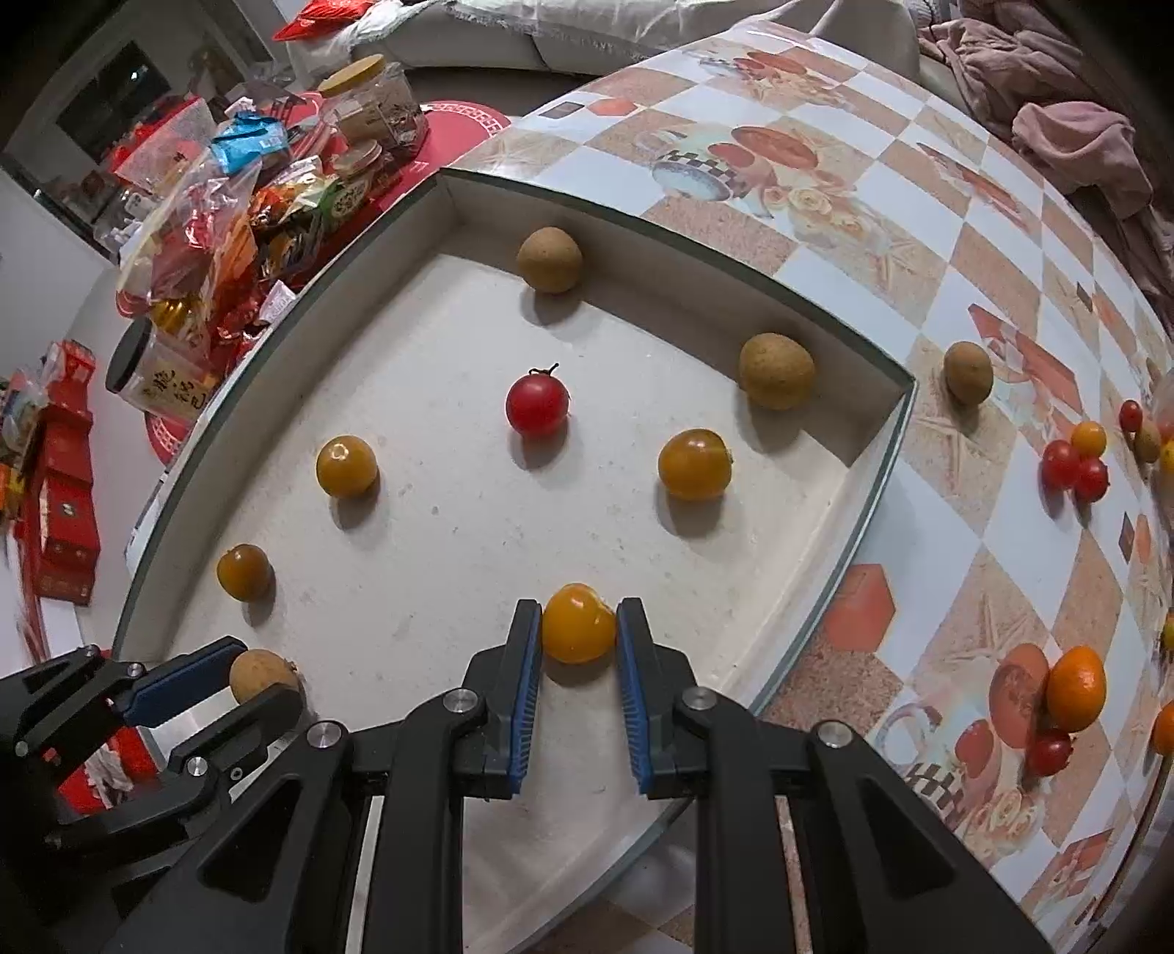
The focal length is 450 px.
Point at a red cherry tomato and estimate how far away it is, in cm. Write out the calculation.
Location: (536, 402)
Endpoints: (526, 375), (549, 435)
Size in the image = √((549 − 526)² + (435 − 375)²) = 64 px
Real size ≈ 2.0 cm
Depth = focal length × real size / size in the image = 450 × 2.0 / 64 = 14.1 cm
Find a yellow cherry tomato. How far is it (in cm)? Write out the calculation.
Location: (577, 621)
Endpoints: (578, 583), (578, 663)
Size in the image = 663 − 583 = 80 px
Real size ≈ 2.2 cm
Depth = focal length × real size / size in the image = 450 × 2.2 / 80 = 12.4 cm
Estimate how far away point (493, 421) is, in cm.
15.3
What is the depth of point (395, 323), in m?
0.173
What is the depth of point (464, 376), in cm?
16.0
